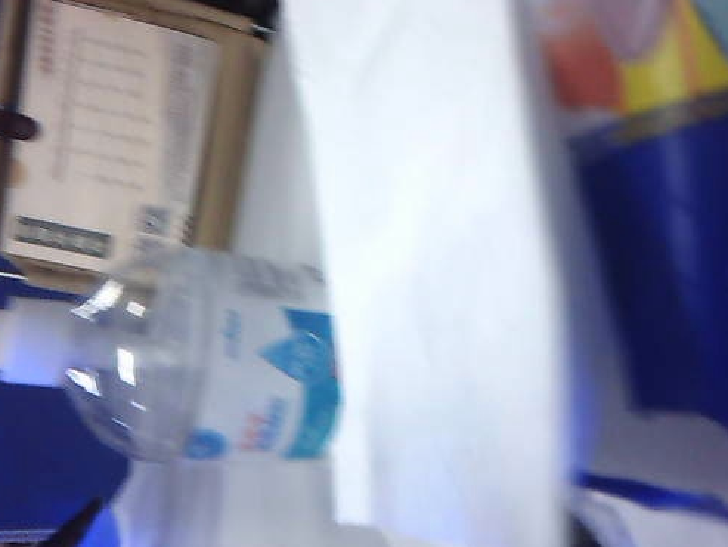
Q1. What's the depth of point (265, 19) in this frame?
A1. 43.2 cm

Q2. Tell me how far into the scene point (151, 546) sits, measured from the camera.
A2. 51.2 cm

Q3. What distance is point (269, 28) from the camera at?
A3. 43.1 cm

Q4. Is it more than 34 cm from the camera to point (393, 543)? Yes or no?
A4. No

